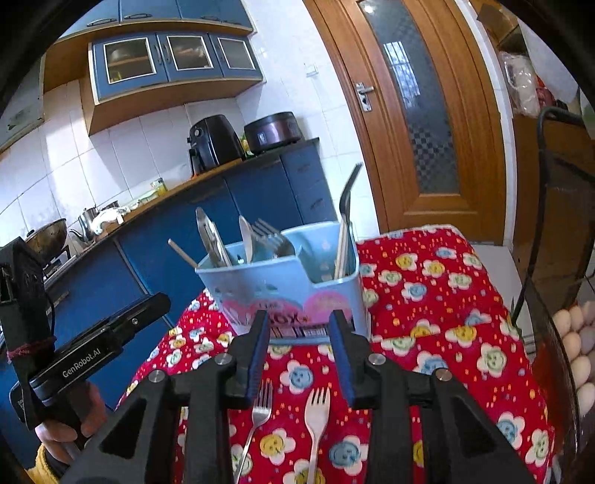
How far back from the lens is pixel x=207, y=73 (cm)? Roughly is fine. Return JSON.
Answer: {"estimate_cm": 84}
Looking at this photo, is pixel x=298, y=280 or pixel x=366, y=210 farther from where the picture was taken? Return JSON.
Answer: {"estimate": "pixel x=366, y=210"}
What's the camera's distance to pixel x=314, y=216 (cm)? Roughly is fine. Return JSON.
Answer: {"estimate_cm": 134}
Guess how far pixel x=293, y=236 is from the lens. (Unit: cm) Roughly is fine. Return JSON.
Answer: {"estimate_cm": 27}
